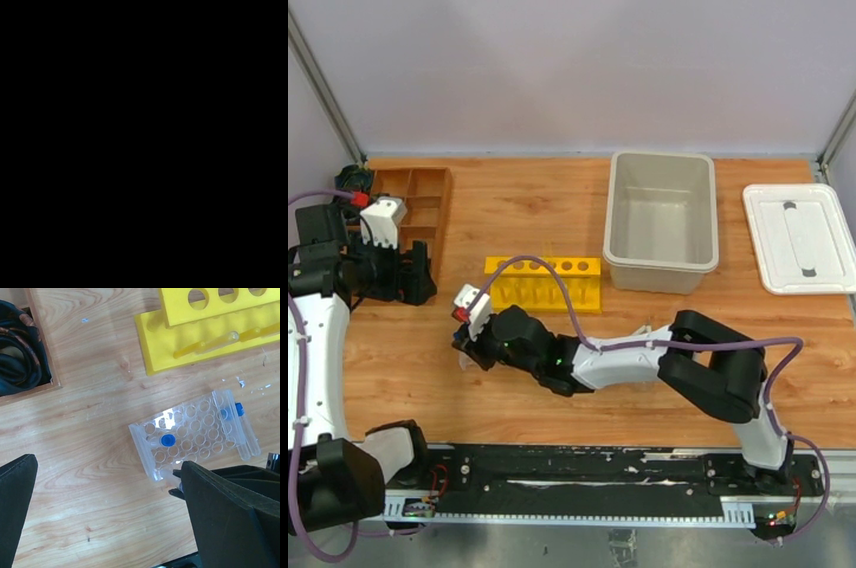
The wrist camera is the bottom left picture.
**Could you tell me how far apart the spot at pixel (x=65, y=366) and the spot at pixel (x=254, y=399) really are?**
roughly 10.6 inches

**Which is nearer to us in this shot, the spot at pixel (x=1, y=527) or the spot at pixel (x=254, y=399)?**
the spot at pixel (x=1, y=527)

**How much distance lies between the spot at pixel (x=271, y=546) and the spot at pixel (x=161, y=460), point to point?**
roughly 11.1 inches

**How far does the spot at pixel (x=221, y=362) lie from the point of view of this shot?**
roughly 14.3 inches

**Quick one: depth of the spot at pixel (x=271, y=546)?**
roughly 2.7 inches

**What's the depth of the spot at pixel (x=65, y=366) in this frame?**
roughly 12.2 inches

